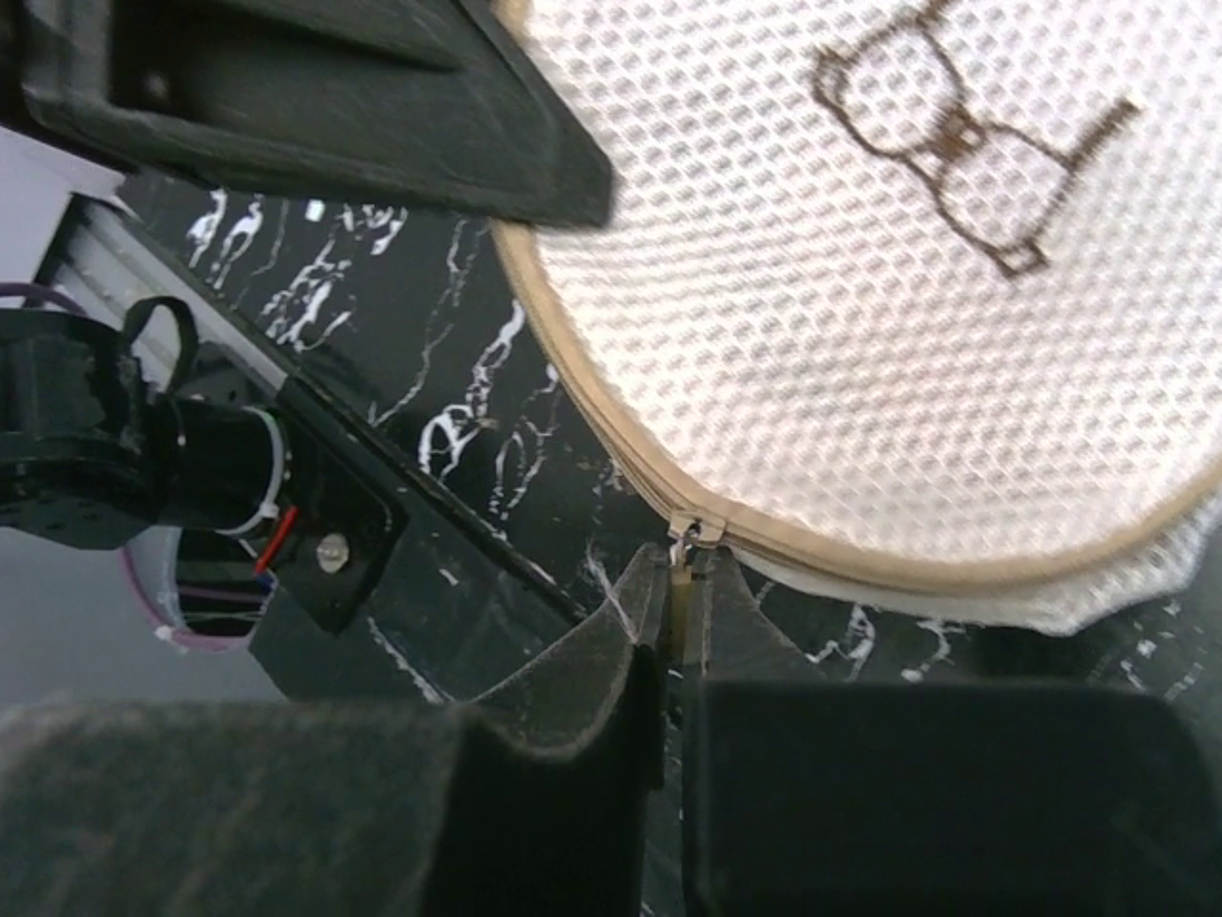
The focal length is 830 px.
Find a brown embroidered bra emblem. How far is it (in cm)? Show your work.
Position in the image: (959, 142)
Opposite edges: (829, 48), (1072, 192)
Apparent span = √((1072 − 829)² + (192 − 48)²) = 282 px
True span ≈ 4.8 cm
Depth = focal length × true span / apparent span = 830 × 4.8 / 282 = 14.1 cm
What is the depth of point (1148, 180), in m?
0.138
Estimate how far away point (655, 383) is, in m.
0.145
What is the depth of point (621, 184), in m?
0.148
